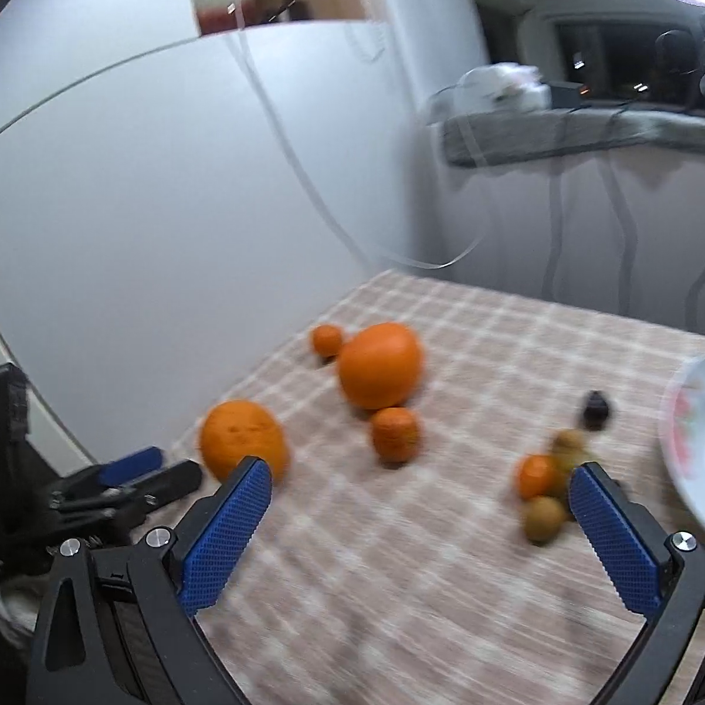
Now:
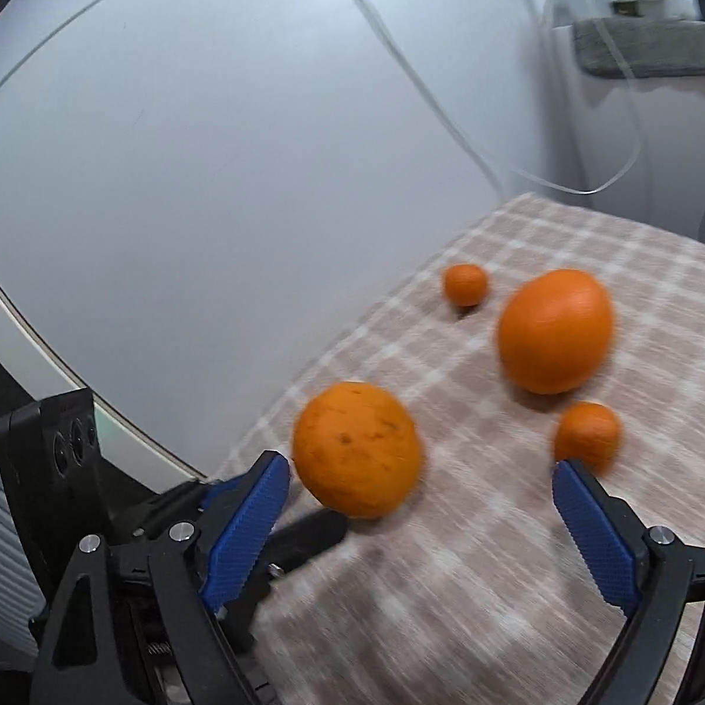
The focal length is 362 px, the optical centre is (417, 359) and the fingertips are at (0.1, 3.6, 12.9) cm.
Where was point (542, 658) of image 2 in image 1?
[373, 584]
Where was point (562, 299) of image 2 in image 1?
[380, 341]
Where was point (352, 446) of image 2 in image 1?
[238, 434]
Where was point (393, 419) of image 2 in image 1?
[267, 422]
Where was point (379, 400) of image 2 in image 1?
[259, 410]
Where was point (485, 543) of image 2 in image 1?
[330, 507]
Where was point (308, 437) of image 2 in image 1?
[208, 429]
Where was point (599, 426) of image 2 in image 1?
[397, 420]
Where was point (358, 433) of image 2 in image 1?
[242, 426]
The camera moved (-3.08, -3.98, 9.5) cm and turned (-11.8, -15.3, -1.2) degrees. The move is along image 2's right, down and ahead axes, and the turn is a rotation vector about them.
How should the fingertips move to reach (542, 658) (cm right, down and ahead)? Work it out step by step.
In image 1: (373, 584)
Lens distortion: too large to triangulate
Depth by eye ≈ 11.1 cm
Right of the camera ≈ 5.5 cm
Down from the camera ≈ 13.2 cm
Offset = (right, down, depth) − fingertips = (5.5, 13.2, 11.1) − (0.1, 3.6, 12.9) = (5.4, 9.6, -1.8) cm
Between the fingers? no
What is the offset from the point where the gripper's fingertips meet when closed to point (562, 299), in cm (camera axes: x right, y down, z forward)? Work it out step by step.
In image 1: (380, 341)
Lens distortion: too large to triangulate
Depth by eye ≈ 17.5 cm
Right of the camera ≈ 7.5 cm
Down from the camera ≈ -3.1 cm
Offset = (right, down, depth) − fingertips = (7.5, -3.1, 17.5) − (0.1, 3.6, 12.9) = (7.4, -6.7, 4.6) cm
Between the fingers? no
